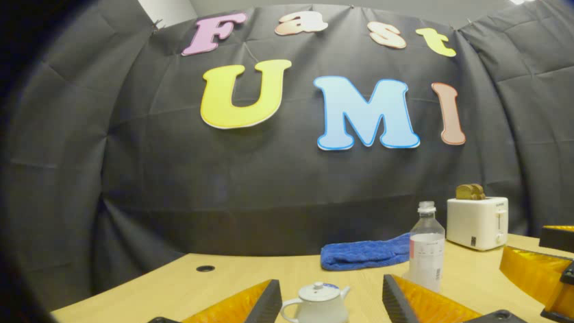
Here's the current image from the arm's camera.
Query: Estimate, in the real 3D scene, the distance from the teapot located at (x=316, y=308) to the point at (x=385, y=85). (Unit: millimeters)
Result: 807 mm.
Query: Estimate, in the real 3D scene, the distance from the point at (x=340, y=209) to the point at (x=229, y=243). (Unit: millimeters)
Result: 398 mm.
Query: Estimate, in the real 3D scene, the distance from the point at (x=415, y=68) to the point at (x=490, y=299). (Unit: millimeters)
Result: 918 mm.
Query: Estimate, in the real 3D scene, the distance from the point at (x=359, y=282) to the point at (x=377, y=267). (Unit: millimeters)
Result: 105 mm.
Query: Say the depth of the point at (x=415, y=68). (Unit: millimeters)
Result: 721 mm.
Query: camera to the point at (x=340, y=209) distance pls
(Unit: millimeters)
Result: 652 mm.
